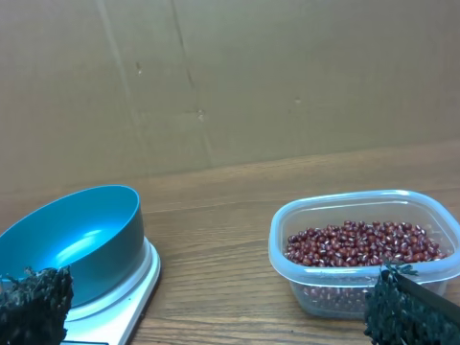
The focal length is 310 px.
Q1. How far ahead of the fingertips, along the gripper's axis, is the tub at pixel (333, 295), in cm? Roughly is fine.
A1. 12 centimeters

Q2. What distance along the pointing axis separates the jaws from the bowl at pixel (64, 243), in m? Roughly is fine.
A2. 0.26 meters

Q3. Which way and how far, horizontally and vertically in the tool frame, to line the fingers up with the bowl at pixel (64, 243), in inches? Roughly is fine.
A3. 8 inches left and 7 inches down

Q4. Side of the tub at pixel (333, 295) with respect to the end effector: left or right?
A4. right

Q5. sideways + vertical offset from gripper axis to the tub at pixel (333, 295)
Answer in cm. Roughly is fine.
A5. 9 centimeters right and 13 centimeters down

